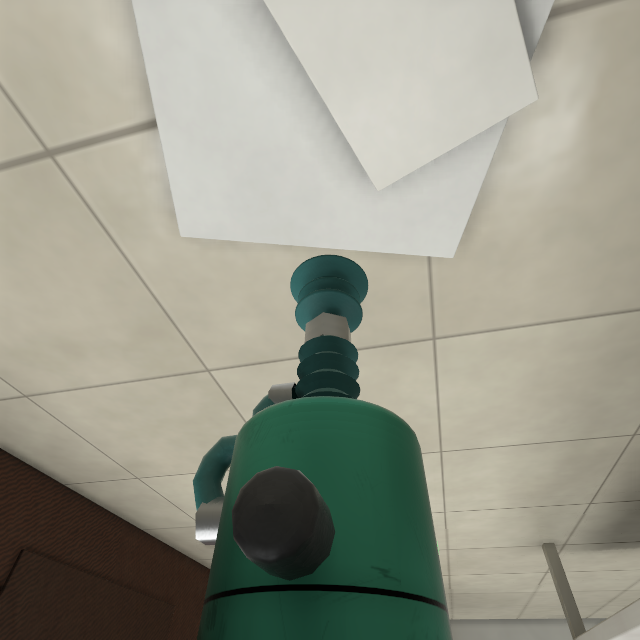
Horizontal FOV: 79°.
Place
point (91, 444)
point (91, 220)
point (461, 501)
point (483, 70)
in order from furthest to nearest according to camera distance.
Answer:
1. point (461, 501)
2. point (91, 444)
3. point (91, 220)
4. point (483, 70)

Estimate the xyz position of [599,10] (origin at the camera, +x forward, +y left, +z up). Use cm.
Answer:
(34.8, -25.0, 27.7)

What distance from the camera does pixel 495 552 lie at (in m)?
1.531

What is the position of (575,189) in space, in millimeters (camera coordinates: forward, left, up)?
(467, -307, 157)

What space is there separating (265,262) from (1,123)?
33.1 centimetres

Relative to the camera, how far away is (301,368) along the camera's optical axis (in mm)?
98

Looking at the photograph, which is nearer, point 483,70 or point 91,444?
point 483,70

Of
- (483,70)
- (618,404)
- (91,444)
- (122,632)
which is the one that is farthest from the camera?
(122,632)

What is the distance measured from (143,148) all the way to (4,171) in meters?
0.181

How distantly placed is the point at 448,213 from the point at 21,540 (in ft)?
4.173

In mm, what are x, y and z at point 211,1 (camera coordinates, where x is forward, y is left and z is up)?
(323, 90, 265)

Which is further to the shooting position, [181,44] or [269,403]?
[181,44]

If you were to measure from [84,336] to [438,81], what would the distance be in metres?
0.661

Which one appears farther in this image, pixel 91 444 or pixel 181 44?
pixel 91 444

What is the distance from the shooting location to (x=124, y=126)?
42.8cm

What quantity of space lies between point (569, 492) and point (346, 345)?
4.313 ft

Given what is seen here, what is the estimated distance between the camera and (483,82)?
13.13 inches

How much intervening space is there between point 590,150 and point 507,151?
9.1 cm

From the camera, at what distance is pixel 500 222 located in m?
0.501

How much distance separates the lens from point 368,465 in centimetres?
6.3

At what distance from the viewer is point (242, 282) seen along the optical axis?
0.583 metres

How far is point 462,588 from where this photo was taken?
1.991 meters

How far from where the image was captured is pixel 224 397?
803 millimetres
